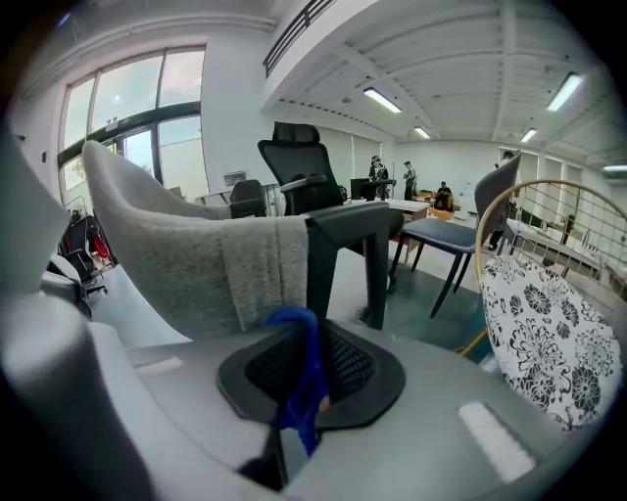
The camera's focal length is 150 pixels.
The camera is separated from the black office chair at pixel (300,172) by eighty-five centimetres.
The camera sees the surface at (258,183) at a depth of one hundred sixty centimetres.
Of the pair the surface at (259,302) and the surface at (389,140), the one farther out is the surface at (389,140).
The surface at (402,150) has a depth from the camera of four hundred thirty-one centimetres.
